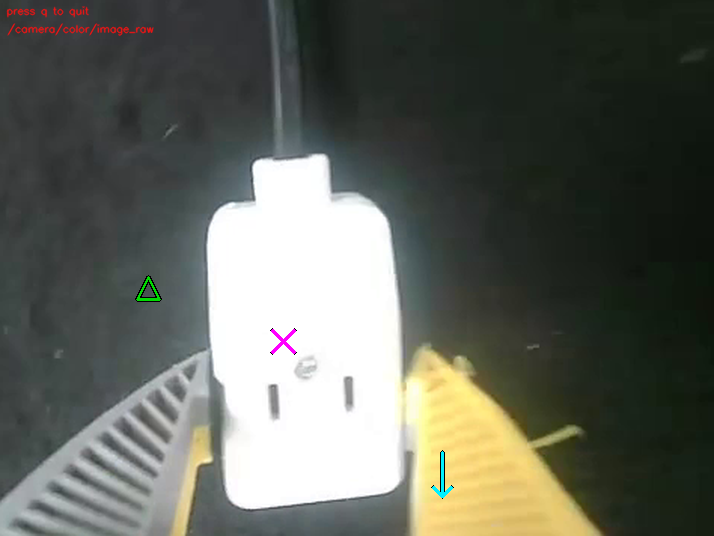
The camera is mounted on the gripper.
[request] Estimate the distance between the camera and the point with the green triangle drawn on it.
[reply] From the lens, the point with the green triangle drawn on it is about 12.5cm away.
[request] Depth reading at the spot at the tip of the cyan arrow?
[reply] From the lens, the spot at the tip of the cyan arrow is about 9.3cm away.
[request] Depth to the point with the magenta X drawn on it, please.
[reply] The camera sees the point with the magenta X drawn on it at a depth of 11.2cm.
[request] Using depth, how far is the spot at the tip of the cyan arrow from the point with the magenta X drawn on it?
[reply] distance from the spot at the tip of the cyan arrow to the point with the magenta X drawn on it is roughly 3.5cm
